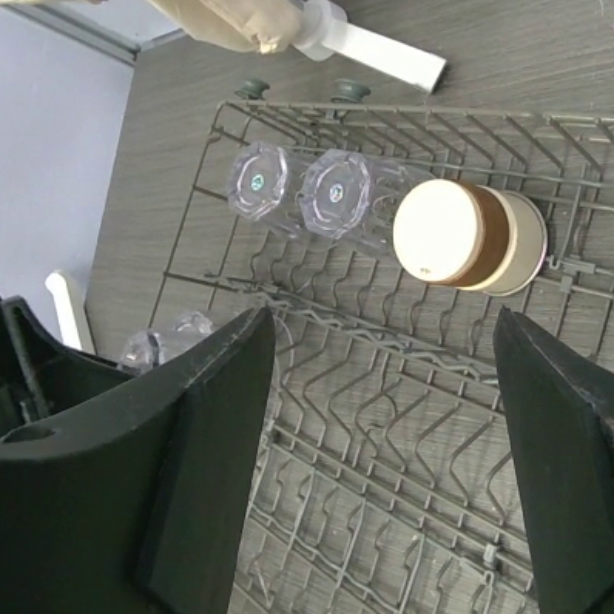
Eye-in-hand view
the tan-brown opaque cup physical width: 6.3 centimetres.
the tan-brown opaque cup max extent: 10.6 centimetres.
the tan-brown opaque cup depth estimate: 36.0 centimetres.
